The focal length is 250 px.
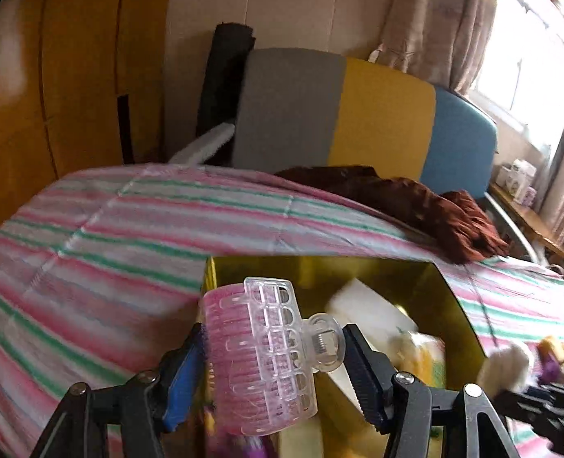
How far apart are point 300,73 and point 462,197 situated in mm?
712

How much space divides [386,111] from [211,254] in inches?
33.61

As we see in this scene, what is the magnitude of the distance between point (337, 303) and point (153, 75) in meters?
1.281

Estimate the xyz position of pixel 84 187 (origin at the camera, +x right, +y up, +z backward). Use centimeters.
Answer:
(-44.6, 11.1, -43.7)

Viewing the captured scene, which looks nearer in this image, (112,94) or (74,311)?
(74,311)

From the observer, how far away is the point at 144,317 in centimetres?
22.8

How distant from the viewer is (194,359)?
0.088 m

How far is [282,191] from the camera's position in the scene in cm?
47.7

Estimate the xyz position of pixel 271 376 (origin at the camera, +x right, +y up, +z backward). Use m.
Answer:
(-0.004, -0.057, -0.085)

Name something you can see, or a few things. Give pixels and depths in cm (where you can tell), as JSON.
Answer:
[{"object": "gold box", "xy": [455, 302], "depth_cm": 23.2}, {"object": "clear plastic clip", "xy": [263, 355]}]

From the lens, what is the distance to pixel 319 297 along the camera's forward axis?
28.2 cm

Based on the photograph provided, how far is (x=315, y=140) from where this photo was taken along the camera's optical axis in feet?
2.960

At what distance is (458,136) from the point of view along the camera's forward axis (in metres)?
0.808

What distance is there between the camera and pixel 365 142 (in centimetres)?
87.6

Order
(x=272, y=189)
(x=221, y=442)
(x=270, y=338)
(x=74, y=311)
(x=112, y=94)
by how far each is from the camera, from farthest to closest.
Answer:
(x=112, y=94)
(x=272, y=189)
(x=74, y=311)
(x=221, y=442)
(x=270, y=338)

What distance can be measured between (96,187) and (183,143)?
89.7 centimetres

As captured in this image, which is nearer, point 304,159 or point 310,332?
point 310,332

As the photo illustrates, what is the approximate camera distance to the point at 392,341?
218 mm
